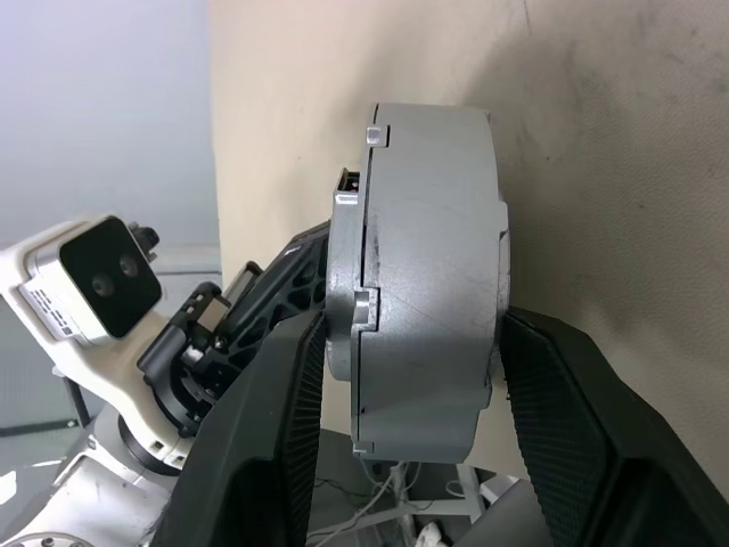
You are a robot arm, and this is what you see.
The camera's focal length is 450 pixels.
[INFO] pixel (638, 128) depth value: 0.098 m
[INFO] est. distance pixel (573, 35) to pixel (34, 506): 0.277 m
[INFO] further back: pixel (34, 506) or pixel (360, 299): pixel (34, 506)
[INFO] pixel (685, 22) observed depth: 0.088 m
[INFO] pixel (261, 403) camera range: 0.068 m
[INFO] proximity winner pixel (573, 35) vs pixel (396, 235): pixel (396, 235)
